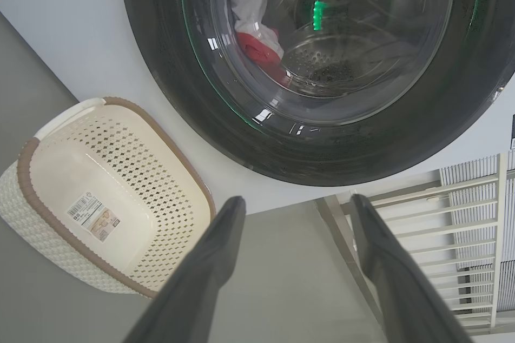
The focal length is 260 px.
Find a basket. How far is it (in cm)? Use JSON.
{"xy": [103, 199], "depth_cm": 48.0}
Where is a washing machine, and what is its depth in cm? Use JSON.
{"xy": [398, 74], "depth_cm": 38.6}
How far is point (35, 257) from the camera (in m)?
0.37
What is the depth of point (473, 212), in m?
1.61
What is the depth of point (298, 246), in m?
1.28
